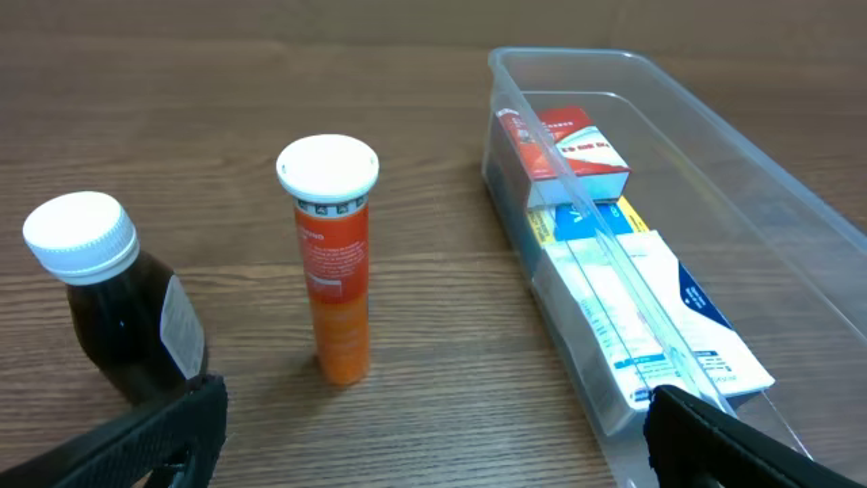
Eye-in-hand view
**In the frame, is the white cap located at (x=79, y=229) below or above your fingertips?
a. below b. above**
b. above

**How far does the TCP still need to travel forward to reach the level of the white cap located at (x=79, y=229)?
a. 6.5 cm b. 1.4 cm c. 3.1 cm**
a. 6.5 cm

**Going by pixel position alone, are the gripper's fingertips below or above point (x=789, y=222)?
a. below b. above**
a. below

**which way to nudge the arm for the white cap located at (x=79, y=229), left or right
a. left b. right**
a. left

